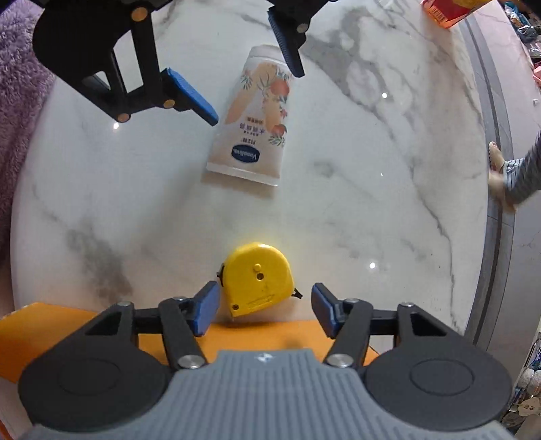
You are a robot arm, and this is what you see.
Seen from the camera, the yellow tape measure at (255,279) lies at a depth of 0.183 m.
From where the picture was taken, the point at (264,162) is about 0.190 m away.
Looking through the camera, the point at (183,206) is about 0.189 m away.
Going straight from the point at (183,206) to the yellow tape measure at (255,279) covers 0.079 m.
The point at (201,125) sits 0.188 m from the camera.
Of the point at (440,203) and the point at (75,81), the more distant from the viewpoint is the point at (440,203).
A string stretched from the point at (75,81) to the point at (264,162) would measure 0.144 m.
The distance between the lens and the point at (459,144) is 0.248 m.
